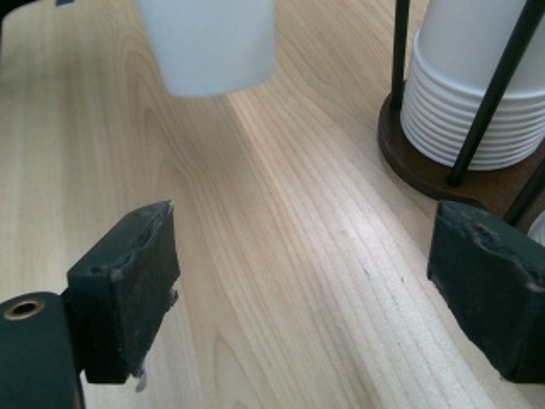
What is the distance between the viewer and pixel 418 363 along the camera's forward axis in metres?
0.160

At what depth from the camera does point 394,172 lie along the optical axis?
216mm

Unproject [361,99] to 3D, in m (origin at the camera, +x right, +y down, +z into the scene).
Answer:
(0.062, -0.072, 0.254)

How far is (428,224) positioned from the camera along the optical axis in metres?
0.195

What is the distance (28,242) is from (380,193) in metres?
0.218

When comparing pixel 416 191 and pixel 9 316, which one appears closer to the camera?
pixel 9 316

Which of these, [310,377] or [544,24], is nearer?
[544,24]

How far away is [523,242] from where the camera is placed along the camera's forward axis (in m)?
0.074

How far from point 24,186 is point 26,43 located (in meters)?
0.199

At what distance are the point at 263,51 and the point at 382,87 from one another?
0.125m

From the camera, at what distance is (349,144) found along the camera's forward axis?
0.768ft

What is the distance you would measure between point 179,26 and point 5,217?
0.618 ft

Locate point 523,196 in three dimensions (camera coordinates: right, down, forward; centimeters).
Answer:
(10.0, -0.3, 14.5)

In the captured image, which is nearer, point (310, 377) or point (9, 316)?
point (9, 316)

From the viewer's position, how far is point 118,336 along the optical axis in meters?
0.067

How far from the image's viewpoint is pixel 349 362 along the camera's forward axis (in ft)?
0.540

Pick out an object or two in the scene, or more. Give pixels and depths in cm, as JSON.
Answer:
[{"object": "held cup", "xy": [206, 43], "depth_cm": 15.3}]

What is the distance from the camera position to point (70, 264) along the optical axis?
0.710 feet
